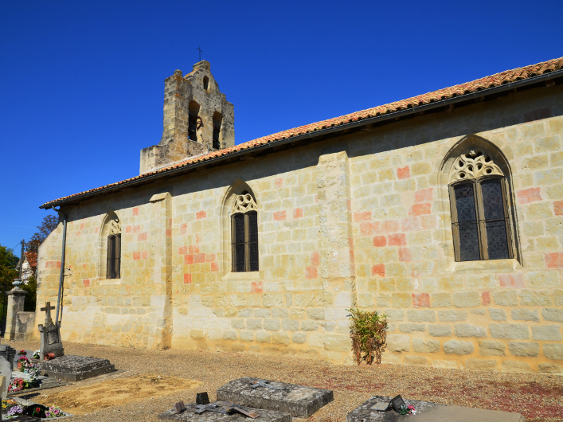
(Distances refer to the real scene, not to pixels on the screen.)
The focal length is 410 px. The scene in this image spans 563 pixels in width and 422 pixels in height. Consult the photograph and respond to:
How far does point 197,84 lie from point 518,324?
1511cm

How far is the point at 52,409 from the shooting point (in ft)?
17.1

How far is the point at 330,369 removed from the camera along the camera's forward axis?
7.47 metres

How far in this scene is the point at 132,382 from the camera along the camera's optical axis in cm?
707

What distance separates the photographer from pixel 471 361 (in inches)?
269

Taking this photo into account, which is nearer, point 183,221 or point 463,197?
point 463,197

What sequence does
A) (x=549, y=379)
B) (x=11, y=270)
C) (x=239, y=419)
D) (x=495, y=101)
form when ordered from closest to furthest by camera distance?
(x=239, y=419), (x=549, y=379), (x=495, y=101), (x=11, y=270)

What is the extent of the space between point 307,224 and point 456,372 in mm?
3900

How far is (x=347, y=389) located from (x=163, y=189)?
7996 mm

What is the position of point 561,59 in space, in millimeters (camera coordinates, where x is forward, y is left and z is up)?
(7561, -5088, 2763)

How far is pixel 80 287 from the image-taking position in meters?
13.6

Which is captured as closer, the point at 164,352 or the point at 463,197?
the point at 463,197

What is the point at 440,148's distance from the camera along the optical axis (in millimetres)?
7587

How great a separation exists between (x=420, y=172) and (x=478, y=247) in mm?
1671

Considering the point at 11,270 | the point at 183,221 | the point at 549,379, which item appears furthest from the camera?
the point at 11,270

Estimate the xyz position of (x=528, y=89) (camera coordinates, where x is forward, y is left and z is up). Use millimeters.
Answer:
(6855, -4079, 2008)

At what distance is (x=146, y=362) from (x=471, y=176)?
302 inches

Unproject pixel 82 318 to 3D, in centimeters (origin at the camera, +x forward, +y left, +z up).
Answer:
(1326, 650, -349)

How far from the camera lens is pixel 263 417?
4.41m

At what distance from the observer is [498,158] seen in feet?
23.4

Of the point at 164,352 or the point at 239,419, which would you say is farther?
the point at 164,352

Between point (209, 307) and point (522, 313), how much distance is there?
6.82 meters

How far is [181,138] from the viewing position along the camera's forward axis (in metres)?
16.7
